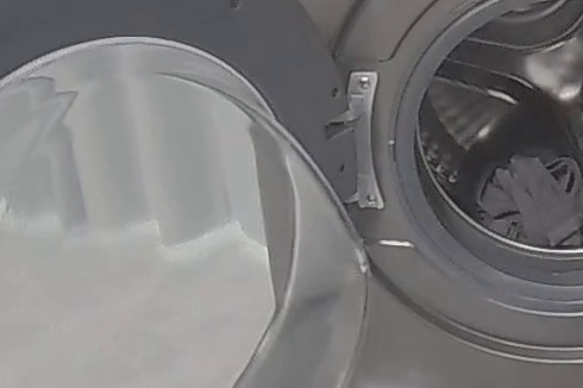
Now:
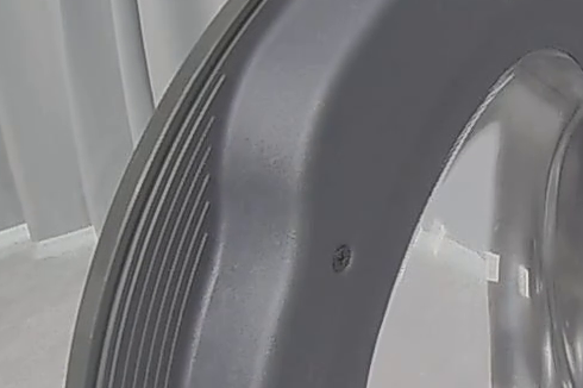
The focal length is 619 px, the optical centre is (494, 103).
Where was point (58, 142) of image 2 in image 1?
out of view
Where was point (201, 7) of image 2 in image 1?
out of view
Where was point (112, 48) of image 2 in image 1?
hidden
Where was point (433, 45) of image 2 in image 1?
out of view
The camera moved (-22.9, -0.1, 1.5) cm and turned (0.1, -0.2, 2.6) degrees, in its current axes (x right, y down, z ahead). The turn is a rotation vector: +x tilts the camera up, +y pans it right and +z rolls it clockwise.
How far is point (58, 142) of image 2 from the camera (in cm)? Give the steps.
Match in image 1: out of view, so can't triangulate
Depth ≈ 108.3 cm
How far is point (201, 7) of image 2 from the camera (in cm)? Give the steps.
Match in image 1: out of view, so can't triangulate
Depth ≈ 101.7 cm
